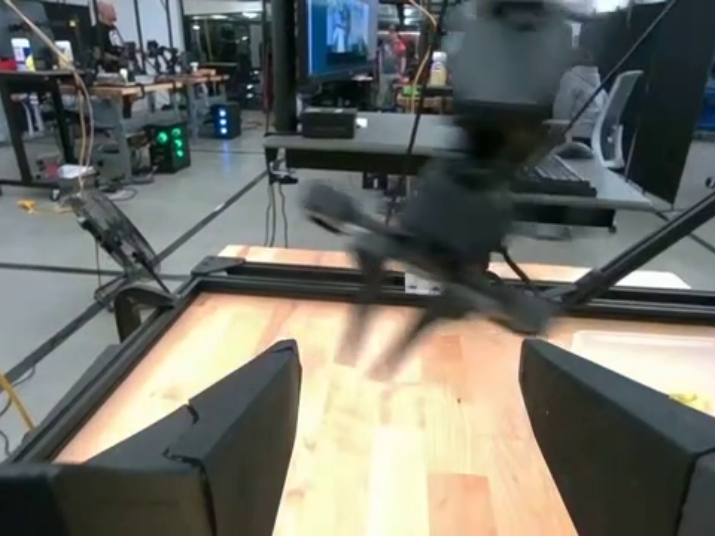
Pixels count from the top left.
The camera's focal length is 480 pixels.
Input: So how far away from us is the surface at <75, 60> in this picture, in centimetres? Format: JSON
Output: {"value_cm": 389.0}
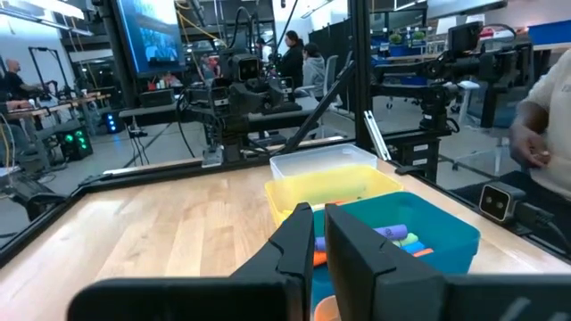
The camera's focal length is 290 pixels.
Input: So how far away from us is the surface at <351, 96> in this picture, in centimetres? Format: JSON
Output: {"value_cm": 78.5}
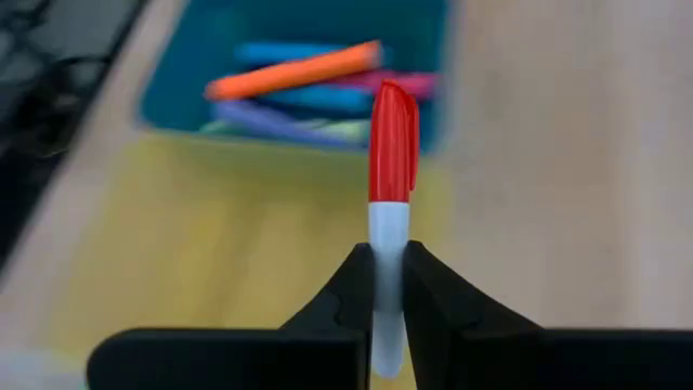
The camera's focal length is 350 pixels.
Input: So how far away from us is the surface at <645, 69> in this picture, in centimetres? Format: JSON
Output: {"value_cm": 24.8}
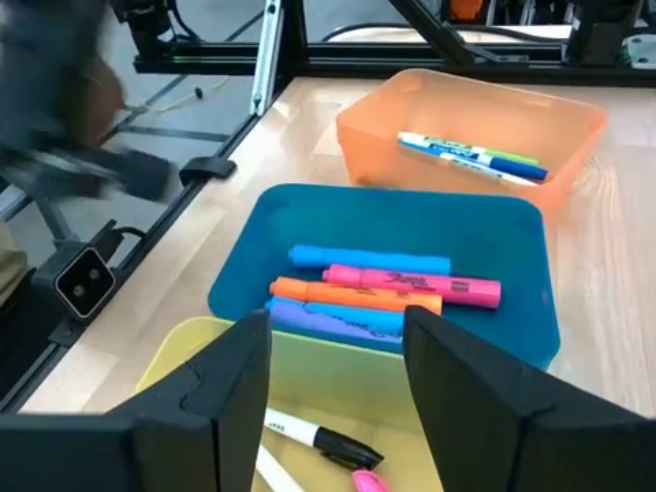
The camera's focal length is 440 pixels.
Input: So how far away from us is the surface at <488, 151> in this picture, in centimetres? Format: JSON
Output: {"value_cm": 40.3}
